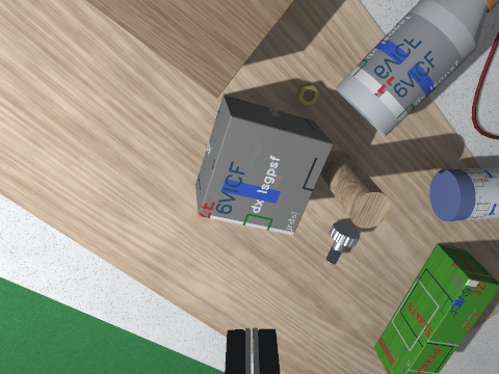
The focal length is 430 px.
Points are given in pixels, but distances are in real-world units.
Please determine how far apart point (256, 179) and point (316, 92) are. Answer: 9 cm
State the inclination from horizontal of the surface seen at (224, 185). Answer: 0°
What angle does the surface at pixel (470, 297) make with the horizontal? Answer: 0°
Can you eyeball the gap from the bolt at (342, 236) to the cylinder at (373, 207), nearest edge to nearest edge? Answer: 4 cm
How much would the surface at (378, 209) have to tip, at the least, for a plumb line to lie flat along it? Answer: 90°
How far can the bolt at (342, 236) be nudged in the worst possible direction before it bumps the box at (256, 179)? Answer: 6 cm
